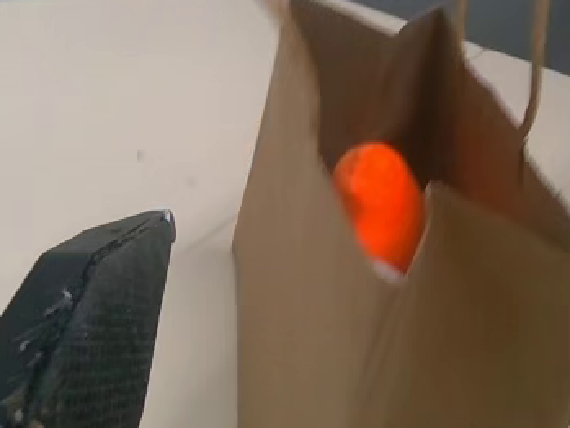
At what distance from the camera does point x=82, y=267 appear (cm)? 7.6
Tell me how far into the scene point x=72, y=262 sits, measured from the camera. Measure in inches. 3.1
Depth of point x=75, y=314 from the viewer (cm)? 6.9
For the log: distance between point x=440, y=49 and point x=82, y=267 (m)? 0.211
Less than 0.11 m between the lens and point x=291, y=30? no
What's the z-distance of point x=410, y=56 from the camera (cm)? 26.1
